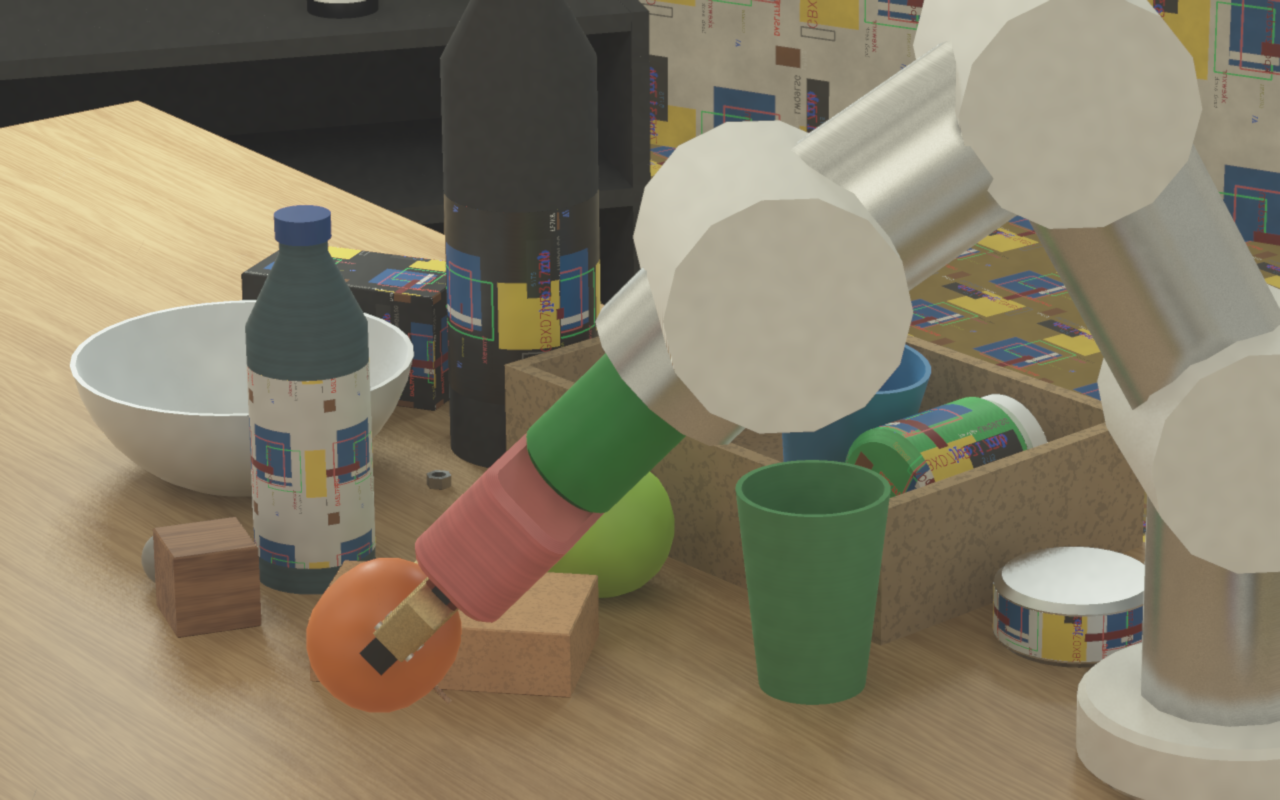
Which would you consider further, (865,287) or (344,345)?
(344,345)

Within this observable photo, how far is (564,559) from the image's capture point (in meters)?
2.242

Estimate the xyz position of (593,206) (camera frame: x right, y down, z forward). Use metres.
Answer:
(-0.026, -0.109, 2.426)

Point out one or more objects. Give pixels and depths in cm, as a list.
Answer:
- cup (812, 574): 211.2 cm
- nut (438, 479): 242.3 cm

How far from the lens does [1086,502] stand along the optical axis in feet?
7.533

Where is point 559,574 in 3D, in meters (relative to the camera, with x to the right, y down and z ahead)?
(-0.042, 0.090, 2.216)

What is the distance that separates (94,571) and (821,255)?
61.4cm

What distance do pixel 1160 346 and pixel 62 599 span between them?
64.4cm

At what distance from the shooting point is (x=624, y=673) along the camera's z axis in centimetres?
218.4

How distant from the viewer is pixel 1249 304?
1971 millimetres

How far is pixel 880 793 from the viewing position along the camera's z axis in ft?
6.722

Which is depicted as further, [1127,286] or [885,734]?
[885,734]

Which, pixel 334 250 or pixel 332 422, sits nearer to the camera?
pixel 332 422

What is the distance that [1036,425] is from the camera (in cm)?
233.3

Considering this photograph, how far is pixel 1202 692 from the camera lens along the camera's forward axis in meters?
2.031

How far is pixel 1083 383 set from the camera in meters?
5.072

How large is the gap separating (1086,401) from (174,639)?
51.1 cm

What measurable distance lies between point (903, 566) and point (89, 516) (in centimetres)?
47.9
